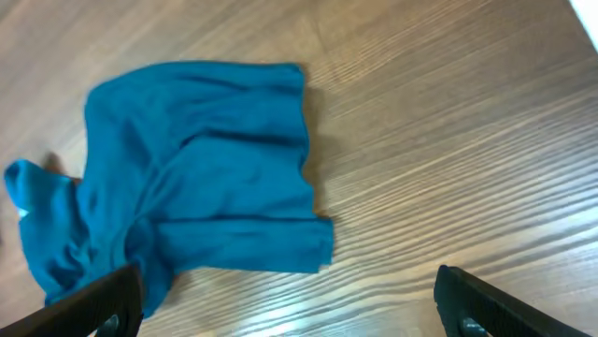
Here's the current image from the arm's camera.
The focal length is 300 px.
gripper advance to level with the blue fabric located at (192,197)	11.3 in.
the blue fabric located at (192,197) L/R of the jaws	Left.
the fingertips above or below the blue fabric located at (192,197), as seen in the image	Below.
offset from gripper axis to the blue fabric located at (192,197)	Left 5.7 in; down 5.4 in.
